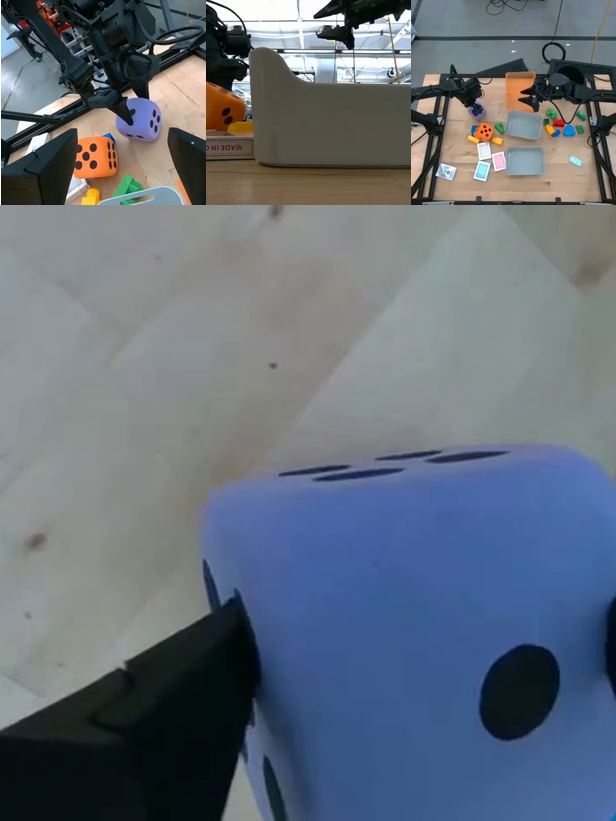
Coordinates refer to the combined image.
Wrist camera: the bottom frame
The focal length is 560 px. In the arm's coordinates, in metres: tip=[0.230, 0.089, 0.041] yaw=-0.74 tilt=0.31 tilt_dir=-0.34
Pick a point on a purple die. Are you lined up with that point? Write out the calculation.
Purple die: pixel (425, 616)
Going straight down, the gripper lands at: (430, 615)
Offset right in the image ≈ -0.009 m
Offset up in the image ≈ 0.010 m
Image right, in the arm's axes = (cos(yaw), sin(yaw)) = (cos(-0.74), sin(-0.74)) = (0.738, -0.674)
Image up, in the arm's axes = (-sin(yaw), cos(yaw)) = (0.674, 0.738)
Move = offset right · image right + offset up · image up = -0.009 · (0.738, -0.674) + 0.010 · (0.674, 0.738) = (0.000, 0.013) m
New position = tip + move = (0.230, 0.089) + (0.000, 0.013) = (0.230, 0.102) m
Length of the move = √(0.000² + 0.013²) = 0.013 m
Lined up (within 0.02 m)? 0.013 < 0.02, so yes
